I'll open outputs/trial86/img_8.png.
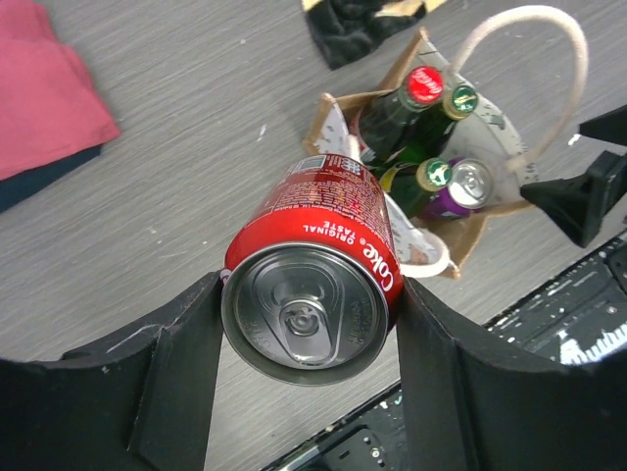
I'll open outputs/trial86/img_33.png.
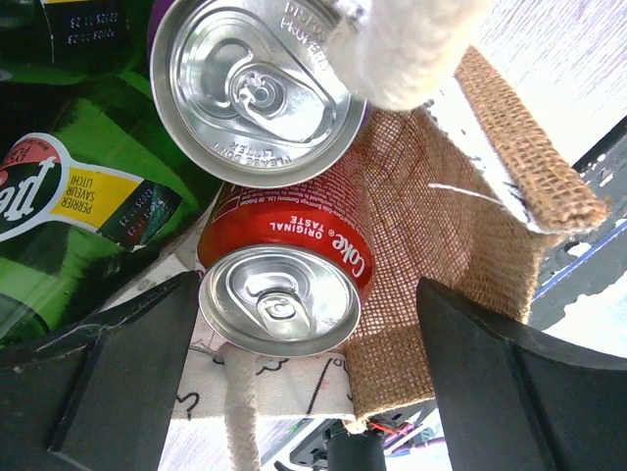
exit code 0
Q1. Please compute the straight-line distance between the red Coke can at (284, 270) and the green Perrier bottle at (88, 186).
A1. Approximately 5.8 cm.

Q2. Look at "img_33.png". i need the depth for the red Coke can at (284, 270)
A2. Approximately 11.6 cm.

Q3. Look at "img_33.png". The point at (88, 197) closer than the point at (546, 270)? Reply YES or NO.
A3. YES.

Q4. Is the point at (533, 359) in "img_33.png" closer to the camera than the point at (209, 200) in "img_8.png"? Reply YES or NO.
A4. YES.

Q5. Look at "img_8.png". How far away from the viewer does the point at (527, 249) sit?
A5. Approximately 53.5 cm.

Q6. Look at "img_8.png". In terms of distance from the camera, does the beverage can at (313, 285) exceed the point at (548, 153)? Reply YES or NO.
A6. NO.

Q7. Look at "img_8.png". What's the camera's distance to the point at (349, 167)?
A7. Approximately 16.4 cm.

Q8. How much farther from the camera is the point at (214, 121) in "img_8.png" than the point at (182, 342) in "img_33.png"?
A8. 36.3 cm.

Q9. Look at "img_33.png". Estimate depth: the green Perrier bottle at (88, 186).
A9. Approximately 9.9 cm.

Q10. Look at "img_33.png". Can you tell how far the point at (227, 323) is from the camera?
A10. Approximately 13.0 cm.

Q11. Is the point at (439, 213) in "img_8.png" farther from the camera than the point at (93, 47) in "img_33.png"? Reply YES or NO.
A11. YES.

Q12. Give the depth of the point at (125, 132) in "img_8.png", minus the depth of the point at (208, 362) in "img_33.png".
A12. 34.7 cm.

